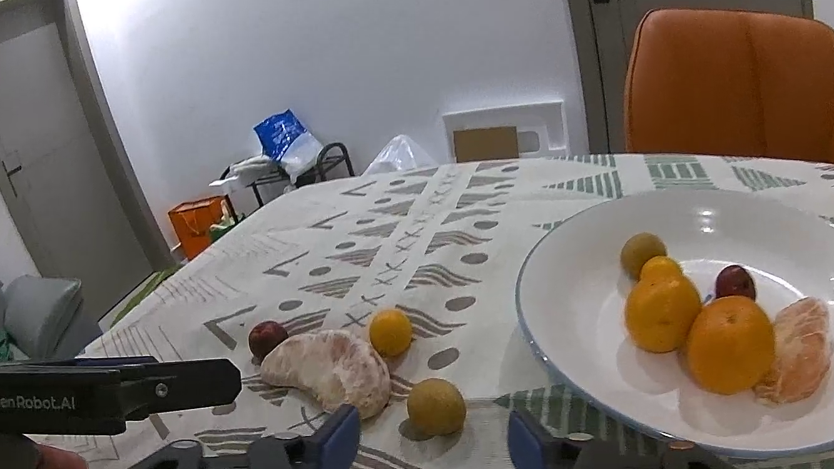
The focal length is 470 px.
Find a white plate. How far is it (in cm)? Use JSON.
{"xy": [574, 287], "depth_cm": 24.3}
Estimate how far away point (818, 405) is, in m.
0.148
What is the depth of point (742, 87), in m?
0.528
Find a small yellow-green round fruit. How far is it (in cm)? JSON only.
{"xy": [435, 405], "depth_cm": 19.9}
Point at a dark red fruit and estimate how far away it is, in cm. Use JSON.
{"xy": [268, 334], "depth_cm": 28.1}
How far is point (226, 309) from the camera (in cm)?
34.5
